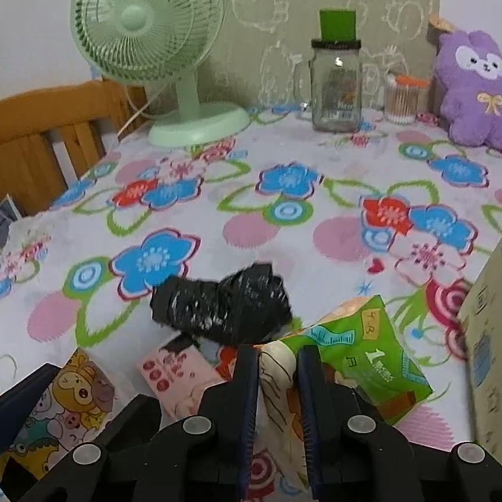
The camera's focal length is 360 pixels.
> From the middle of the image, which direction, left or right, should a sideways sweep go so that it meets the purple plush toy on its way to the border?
Right
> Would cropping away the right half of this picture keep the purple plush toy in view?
No
